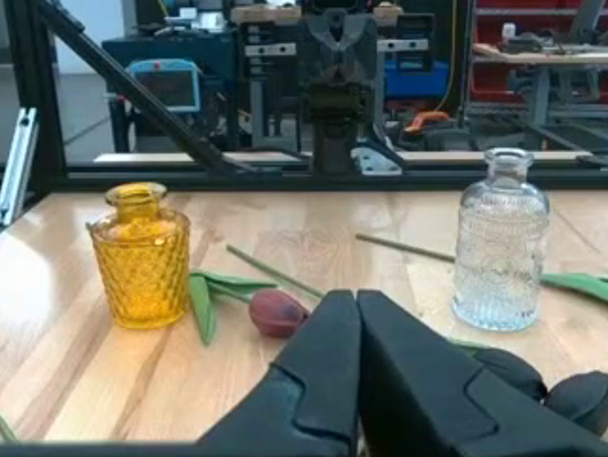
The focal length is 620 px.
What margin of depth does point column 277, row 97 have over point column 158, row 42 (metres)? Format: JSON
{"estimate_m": 0.48}
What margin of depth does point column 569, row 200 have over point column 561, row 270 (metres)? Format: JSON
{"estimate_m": 0.17}
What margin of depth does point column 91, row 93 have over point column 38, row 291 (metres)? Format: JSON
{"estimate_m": 4.37}
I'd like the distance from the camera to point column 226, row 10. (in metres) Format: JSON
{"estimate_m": 2.65}
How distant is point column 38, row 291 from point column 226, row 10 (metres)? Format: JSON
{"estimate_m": 2.37}
